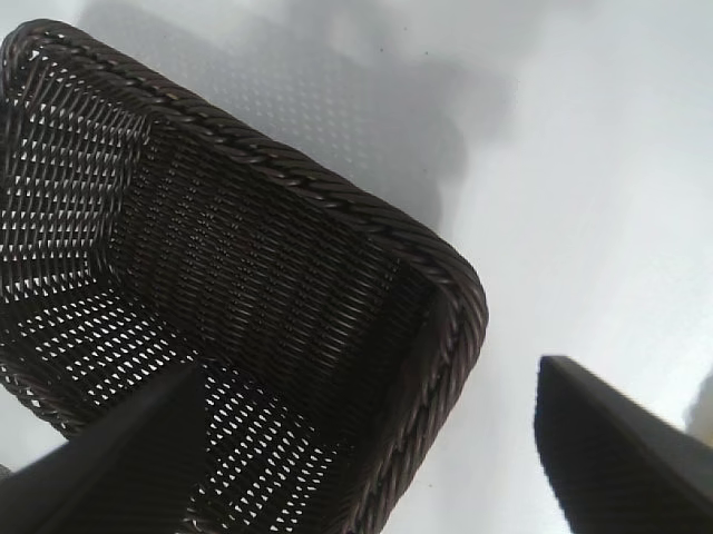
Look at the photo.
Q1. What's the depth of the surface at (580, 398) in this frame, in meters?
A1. 0.099 m

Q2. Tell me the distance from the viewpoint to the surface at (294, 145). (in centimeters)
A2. 36.4 cm

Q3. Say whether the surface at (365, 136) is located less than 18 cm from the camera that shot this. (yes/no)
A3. No

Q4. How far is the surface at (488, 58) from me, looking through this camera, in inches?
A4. 13.0 in

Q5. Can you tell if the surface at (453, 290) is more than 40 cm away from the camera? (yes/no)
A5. No

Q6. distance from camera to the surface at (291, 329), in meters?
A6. 0.359 m

